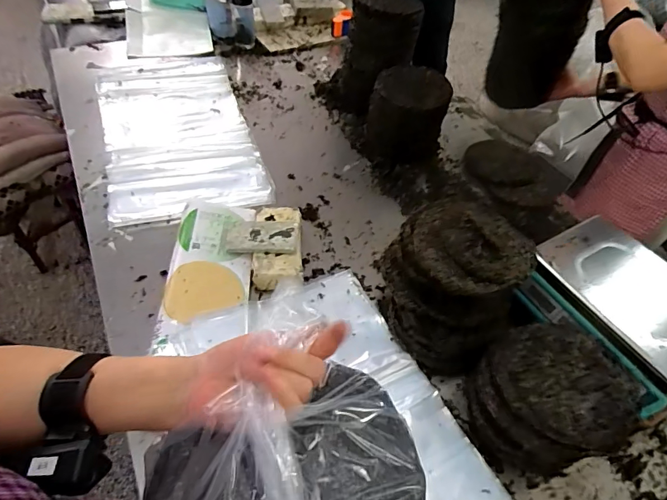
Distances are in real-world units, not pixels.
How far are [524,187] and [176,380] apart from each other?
3.679 ft

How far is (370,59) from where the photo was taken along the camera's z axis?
1311 mm

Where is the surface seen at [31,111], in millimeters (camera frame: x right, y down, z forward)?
(-1078, -496, 1541)

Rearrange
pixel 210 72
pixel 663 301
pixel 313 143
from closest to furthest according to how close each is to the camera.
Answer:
1. pixel 663 301
2. pixel 313 143
3. pixel 210 72

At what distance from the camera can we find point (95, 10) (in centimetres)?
168.0

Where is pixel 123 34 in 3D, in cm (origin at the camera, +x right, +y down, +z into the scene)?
(-77.6, -79.7, 159.3)

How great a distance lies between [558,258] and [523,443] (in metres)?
0.366

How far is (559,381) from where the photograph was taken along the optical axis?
652 millimetres

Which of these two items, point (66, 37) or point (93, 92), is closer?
point (93, 92)

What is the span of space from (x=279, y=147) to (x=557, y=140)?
136.7cm

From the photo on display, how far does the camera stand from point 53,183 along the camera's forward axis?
143.1 cm

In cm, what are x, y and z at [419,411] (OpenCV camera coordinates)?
(15.6, 29.4, 78.5)

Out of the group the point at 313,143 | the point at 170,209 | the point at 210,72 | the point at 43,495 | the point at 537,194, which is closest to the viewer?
the point at 43,495

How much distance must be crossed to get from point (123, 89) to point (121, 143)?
25.9 centimetres

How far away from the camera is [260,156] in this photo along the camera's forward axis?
122.9cm

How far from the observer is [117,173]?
112.6cm

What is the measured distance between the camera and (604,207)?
1.155 meters

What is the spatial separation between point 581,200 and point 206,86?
119.5 centimetres

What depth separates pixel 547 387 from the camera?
644 mm

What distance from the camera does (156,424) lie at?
1.108 feet

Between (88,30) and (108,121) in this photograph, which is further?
(88,30)

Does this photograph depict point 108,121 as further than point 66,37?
No

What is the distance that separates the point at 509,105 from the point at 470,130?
13.6 cm
